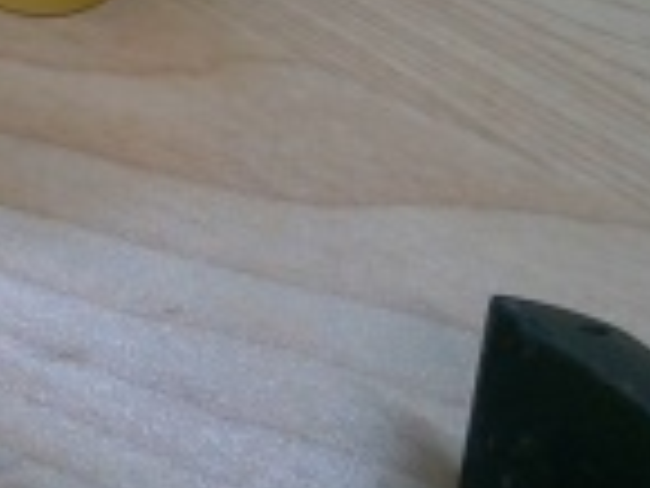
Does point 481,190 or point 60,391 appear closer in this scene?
point 60,391

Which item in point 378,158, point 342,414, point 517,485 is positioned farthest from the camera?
point 378,158

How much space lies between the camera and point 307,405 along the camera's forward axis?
0.368 feet

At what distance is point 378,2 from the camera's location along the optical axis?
150 mm

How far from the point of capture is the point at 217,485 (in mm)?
105

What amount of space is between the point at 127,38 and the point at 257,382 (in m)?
0.06

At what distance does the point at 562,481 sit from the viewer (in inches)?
3.33

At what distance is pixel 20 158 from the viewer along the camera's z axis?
123 mm

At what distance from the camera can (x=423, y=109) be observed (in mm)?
140

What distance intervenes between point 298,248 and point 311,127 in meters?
0.02

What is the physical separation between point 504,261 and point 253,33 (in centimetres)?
4.7

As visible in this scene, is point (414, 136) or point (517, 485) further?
point (414, 136)

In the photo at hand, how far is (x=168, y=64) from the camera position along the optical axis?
136 mm

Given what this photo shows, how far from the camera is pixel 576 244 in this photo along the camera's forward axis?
0.13 metres

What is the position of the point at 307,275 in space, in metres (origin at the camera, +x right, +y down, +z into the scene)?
(-0.003, 0.004, 0.122)

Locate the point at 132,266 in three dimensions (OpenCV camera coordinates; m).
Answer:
(-0.023, 0.003, 0.117)

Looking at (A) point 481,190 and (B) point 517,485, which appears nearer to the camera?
(B) point 517,485

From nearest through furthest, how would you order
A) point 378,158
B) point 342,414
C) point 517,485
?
point 517,485
point 342,414
point 378,158

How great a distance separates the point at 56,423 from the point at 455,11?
0.279 ft

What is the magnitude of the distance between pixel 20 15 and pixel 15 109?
0.69 inches

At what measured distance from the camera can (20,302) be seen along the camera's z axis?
112mm

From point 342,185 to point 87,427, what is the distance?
0.153ft

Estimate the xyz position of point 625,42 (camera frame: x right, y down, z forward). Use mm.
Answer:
(40, -28, 154)
